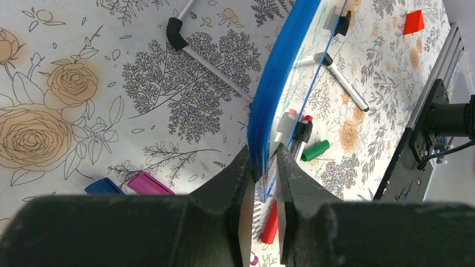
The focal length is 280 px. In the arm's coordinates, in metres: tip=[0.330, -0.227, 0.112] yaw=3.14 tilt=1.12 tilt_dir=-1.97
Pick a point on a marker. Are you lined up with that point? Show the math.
Marker: at (356, 97)
Spot straight below the gripper: (189, 149)
Gap right in the image: about 0.235 m
Gap up in the image: about 0.069 m
Image right, in the arm's axes = (cos(yaw), sin(yaw)) = (cos(3.14), sin(3.14)) = (-1.000, 0.002)
Image up, in the arm's axes = (-sin(yaw), cos(yaw)) = (-0.002, -1.000)
Move = gap right * image right + gap up * image up = 0.235 * (-1.000, 0.002) + 0.069 * (-0.002, -1.000) = (-0.235, -0.069) m
Target = tip + move = (0.330, -0.227) + (-0.235, -0.069) = (0.095, -0.296) m
Length of the move = sqrt((-0.235)^2 + (-0.069)^2) = 0.245 m
Lined up (within 0.02 m)? 0.245 >= 0.02, so no
